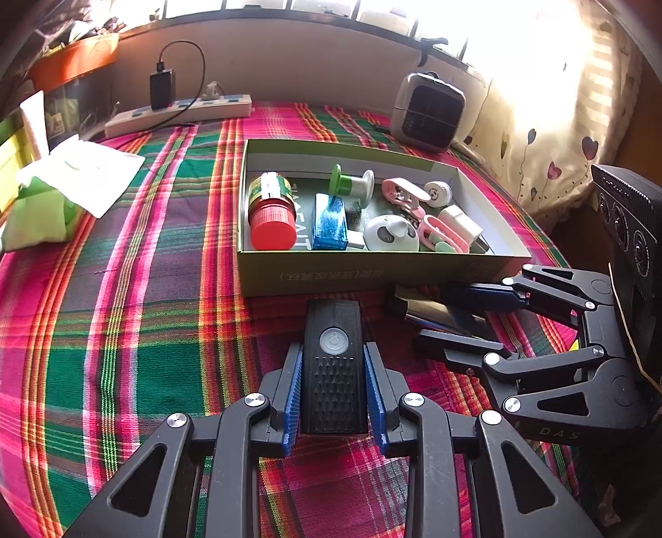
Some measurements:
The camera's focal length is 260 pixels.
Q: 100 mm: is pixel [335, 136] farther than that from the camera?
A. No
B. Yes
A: B
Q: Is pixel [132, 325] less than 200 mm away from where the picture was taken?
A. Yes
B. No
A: A
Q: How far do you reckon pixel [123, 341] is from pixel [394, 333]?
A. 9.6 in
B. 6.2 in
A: B
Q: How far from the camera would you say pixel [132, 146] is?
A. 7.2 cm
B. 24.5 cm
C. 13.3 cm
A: B
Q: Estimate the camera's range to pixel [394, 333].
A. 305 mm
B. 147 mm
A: B
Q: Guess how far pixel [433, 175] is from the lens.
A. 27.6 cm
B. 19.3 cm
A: A
